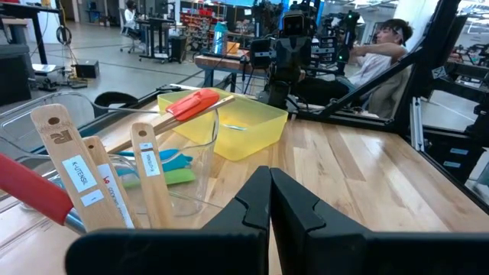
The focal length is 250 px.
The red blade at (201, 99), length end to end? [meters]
~0.08 meters.

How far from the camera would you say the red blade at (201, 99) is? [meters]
~0.42 meters.

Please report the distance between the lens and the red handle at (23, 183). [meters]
~0.18 meters.

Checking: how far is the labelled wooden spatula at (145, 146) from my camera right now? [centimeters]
~25 centimeters.

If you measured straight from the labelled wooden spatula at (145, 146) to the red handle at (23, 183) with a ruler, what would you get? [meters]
~0.10 meters.

